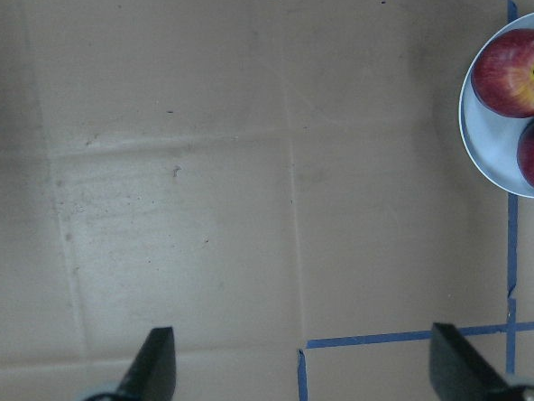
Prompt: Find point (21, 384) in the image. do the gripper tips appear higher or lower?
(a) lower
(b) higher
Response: (b)

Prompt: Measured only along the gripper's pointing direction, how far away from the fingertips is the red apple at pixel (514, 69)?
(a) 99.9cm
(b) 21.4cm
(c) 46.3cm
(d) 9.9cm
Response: (b)

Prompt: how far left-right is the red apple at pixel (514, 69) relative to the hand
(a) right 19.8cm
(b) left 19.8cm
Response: (a)

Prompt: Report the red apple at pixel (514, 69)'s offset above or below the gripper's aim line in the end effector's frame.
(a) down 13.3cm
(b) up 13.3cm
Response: (b)

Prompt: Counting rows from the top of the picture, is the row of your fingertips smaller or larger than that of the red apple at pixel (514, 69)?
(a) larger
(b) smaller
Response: (a)

